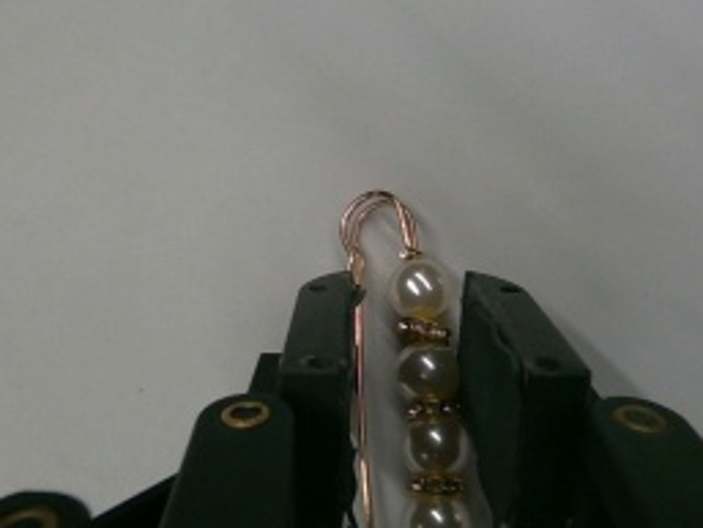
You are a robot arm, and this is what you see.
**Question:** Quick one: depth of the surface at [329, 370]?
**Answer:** 69mm

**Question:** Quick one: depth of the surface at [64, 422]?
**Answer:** 111mm

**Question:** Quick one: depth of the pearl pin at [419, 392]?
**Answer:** 86mm

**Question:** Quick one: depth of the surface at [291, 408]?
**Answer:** 67mm

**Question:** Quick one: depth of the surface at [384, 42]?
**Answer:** 131mm

